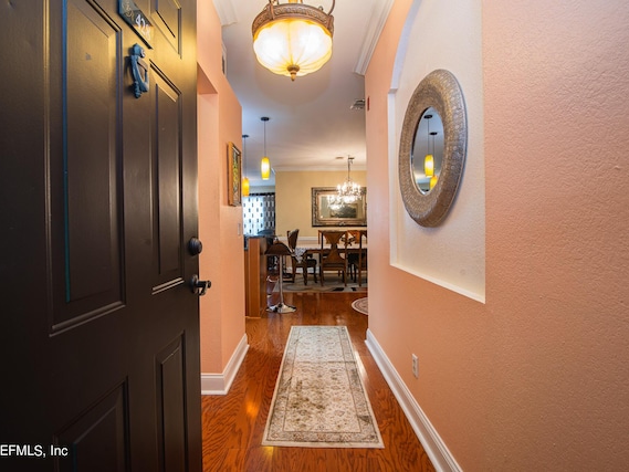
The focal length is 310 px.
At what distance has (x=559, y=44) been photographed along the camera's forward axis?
776mm

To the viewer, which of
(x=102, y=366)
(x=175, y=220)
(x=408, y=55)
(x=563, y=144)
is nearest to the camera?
(x=102, y=366)

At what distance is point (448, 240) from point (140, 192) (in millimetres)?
1304

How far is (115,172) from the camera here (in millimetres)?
693

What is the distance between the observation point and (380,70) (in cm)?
241

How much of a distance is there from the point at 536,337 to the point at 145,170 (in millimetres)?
1143

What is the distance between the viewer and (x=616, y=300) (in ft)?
2.17

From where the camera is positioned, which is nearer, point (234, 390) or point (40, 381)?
point (40, 381)

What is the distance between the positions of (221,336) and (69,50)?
73.3 inches

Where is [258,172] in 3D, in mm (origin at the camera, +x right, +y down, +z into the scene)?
(-1625, -1794, 8702)

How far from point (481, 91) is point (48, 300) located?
1.44 metres

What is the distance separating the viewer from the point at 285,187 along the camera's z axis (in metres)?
7.81

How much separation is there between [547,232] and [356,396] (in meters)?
1.68

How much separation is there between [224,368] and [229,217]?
1094mm

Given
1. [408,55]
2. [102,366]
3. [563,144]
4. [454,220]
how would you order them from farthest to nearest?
1. [408,55]
2. [454,220]
3. [563,144]
4. [102,366]

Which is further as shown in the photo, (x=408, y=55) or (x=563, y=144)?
(x=408, y=55)

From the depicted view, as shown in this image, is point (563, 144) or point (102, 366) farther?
point (563, 144)

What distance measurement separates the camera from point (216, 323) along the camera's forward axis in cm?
207

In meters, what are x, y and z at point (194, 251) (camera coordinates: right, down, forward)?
(-0.44, 0.06, 1.10)

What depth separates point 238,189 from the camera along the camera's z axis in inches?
99.2

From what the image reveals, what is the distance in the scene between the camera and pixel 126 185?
726 millimetres

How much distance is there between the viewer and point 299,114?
172 inches

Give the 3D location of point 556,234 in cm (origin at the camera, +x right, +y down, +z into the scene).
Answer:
(60, 0, 79)
